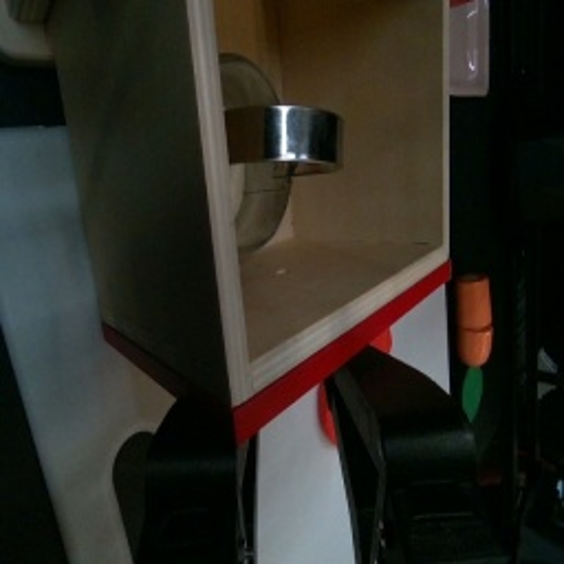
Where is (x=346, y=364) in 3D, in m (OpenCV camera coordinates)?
(0.018, 0.017, 0.102)

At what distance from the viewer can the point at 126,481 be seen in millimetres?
142

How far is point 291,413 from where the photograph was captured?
202mm

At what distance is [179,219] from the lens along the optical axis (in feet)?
0.241

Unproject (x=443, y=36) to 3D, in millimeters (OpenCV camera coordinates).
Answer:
(58, -68, 124)

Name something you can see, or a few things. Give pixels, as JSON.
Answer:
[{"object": "round metal cutter", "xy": [283, 139]}]

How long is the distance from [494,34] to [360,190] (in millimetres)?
395

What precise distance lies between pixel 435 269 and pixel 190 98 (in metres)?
0.102

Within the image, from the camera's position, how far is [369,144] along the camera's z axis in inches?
5.89

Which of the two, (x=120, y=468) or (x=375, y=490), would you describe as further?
(x=120, y=468)

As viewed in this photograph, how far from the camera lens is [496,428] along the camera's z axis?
0.492m

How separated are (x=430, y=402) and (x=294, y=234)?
117mm

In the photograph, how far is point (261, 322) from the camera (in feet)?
0.305

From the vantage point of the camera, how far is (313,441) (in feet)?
0.708

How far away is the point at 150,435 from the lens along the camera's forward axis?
0.484ft

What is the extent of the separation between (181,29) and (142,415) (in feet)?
0.393

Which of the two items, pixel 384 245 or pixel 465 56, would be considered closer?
pixel 384 245

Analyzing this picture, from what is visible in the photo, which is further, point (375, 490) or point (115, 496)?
point (115, 496)
